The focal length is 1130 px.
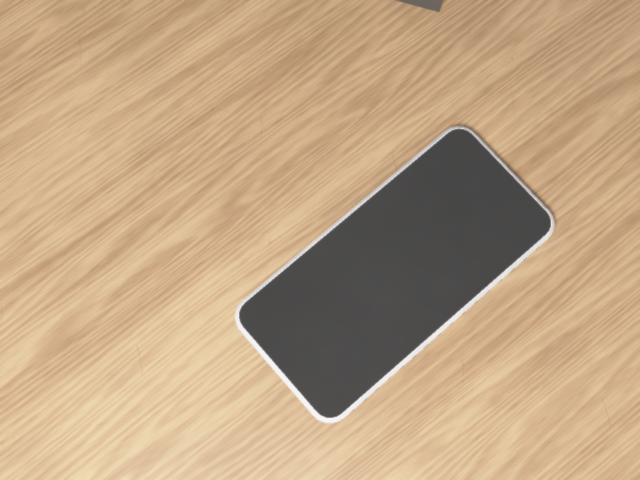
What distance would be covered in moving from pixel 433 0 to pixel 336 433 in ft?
0.764

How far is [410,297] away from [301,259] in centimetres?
5.8

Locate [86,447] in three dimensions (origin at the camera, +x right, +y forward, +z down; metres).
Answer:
(-0.113, 0.549, 0.101)

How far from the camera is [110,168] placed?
587mm

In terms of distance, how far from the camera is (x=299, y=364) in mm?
552

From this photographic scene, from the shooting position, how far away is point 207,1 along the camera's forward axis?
0.613 metres

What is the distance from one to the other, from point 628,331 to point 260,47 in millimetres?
242

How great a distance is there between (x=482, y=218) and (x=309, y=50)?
0.130 meters

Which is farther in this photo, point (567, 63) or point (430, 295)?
point (567, 63)

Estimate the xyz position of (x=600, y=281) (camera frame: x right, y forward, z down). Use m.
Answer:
(0.142, 0.574, 0.021)

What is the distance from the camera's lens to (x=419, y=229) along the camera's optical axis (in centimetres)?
57.1

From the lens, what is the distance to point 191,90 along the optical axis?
0.599m

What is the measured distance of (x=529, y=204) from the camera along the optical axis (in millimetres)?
575

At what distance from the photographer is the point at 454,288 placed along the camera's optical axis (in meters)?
0.563

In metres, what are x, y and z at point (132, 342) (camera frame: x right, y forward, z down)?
(-0.093, 0.563, 0.051)

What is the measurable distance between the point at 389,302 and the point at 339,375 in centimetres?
4.4

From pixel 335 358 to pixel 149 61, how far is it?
189mm

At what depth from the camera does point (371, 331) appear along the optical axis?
55.7cm

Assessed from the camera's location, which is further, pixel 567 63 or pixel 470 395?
pixel 567 63

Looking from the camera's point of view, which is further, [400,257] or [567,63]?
[567,63]

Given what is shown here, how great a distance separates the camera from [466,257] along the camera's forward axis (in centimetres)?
56.8
